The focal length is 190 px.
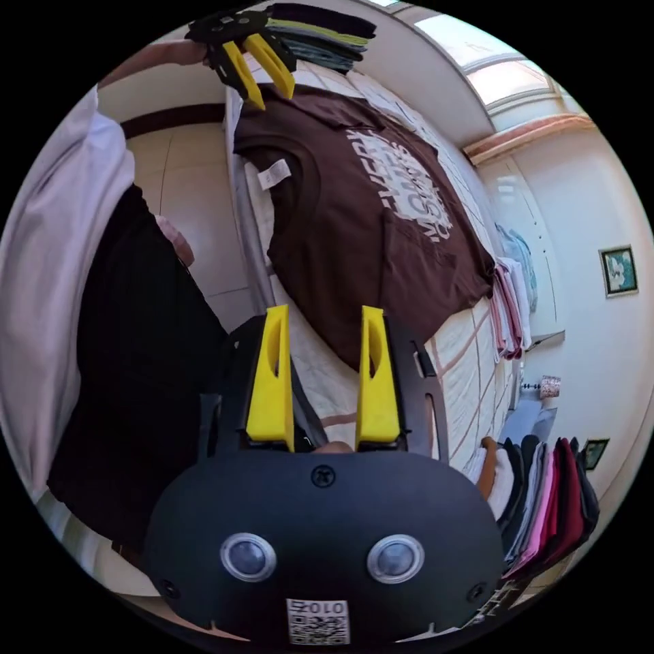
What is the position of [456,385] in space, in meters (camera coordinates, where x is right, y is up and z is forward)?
(0.220, -0.087, 0.273)

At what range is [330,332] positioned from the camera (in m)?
0.19

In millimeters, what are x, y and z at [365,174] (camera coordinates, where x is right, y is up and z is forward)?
(50, 209, 196)

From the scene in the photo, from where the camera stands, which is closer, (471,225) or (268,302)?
(268,302)

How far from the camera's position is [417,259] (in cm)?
22.7

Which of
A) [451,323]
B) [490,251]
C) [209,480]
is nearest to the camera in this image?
[209,480]

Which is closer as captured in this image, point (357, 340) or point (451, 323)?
point (357, 340)

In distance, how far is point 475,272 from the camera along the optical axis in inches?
15.07

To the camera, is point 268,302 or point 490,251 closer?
point 268,302

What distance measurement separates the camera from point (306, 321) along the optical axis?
0.20 meters

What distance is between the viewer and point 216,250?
2.113 ft

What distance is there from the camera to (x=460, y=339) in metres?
0.29

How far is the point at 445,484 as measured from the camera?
0.134 feet

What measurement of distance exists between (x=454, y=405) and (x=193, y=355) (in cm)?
36.8

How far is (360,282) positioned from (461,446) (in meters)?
0.40

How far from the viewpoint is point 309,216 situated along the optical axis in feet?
0.58

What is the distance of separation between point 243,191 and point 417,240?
25.1 centimetres

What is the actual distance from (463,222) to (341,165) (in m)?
0.39

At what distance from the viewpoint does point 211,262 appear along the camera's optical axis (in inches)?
24.87

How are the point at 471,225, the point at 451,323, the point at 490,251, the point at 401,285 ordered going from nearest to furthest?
the point at 401,285 < the point at 451,323 < the point at 471,225 < the point at 490,251

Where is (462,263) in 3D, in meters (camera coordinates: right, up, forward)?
(0.290, 0.152, 0.331)

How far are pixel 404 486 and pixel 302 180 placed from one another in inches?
10.00

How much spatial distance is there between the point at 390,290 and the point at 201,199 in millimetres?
900
